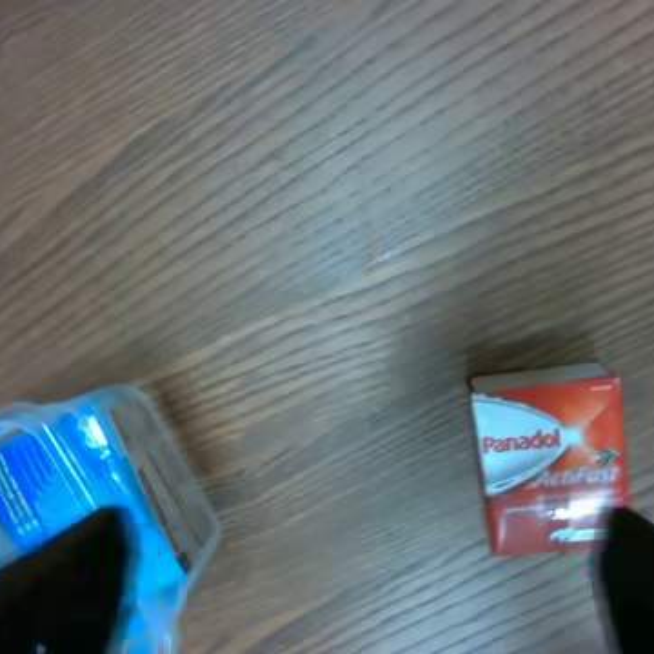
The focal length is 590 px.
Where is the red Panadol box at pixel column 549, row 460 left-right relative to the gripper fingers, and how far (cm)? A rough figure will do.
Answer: 9 centimetres to the right.
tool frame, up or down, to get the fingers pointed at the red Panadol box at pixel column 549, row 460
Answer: Down.
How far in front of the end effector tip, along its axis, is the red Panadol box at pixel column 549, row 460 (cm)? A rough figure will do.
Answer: 16 centimetres.
